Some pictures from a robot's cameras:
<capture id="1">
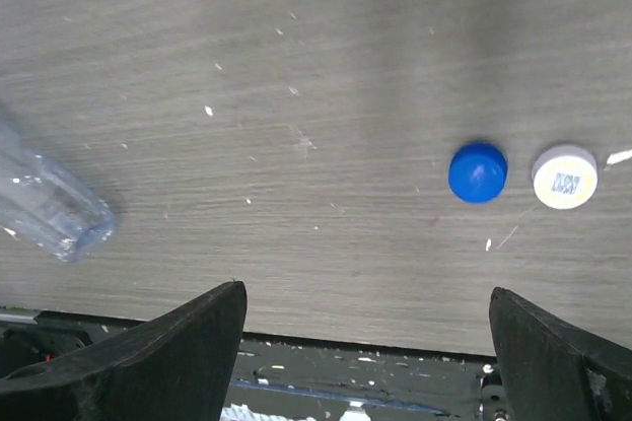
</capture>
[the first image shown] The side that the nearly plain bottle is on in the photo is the left.
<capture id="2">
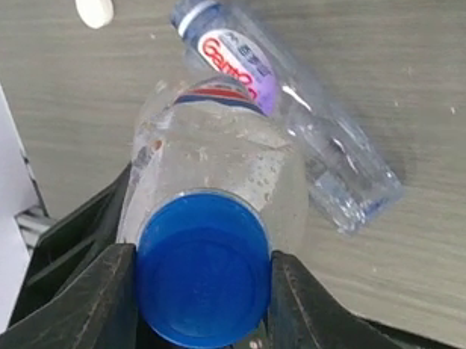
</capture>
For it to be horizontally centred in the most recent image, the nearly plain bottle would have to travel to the left.
